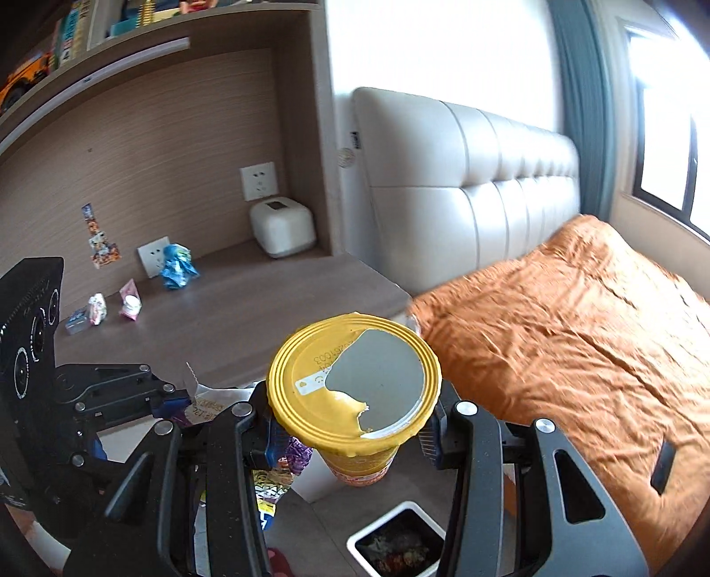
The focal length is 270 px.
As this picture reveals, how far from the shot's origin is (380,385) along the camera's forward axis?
0.084 metres

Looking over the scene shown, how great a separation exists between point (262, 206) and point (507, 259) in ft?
2.820

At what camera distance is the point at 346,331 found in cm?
10.1

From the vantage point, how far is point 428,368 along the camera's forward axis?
8.6cm

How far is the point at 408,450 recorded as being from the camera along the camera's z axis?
2.964ft

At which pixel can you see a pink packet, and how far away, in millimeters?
(129,305), 382 millimeters

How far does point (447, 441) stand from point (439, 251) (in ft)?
2.286

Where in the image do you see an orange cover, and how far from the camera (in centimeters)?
(577, 337), 61.3 centimeters

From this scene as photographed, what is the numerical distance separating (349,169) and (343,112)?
0.158 m

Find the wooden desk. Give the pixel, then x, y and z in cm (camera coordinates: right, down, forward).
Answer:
[248,311], at (-16.6, 3.1, 40.5)

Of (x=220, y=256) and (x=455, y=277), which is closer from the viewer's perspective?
(x=220, y=256)

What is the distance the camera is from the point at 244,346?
0.342 m

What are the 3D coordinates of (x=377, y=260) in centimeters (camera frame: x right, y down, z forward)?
(6.8, -9.1, 79.8)

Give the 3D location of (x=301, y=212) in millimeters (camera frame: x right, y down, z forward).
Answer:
(-107, -159, 525)

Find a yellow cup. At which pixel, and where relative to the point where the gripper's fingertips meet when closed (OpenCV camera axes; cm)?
[356,377], offset (-0.1, -0.8, -4.2)

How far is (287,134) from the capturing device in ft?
1.745

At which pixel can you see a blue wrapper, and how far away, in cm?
(178, 267), 45.5 cm

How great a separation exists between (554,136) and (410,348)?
171.5 centimetres

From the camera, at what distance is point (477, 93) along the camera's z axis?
0.776 meters

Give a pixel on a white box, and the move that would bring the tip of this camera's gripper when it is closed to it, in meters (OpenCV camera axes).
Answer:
(282,229), offset (-0.143, -0.159, 0.384)

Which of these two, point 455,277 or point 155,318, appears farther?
point 455,277

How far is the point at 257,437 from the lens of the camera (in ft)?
0.232

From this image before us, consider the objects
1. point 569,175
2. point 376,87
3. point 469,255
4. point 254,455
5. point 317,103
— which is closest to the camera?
point 254,455
